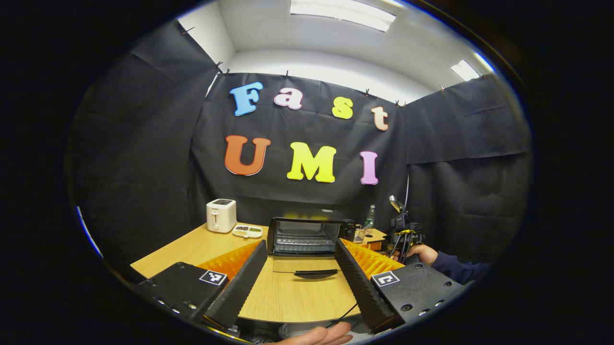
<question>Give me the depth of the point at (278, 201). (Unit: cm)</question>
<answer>96.6cm</answer>
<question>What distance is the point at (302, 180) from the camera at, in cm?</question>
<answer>101.0cm</answer>
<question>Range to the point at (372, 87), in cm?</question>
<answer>123.1cm</answer>
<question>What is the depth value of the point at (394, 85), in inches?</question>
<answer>51.6in</answer>
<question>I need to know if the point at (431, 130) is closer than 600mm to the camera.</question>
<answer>no</answer>
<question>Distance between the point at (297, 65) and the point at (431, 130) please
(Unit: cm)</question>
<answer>140.4cm</answer>
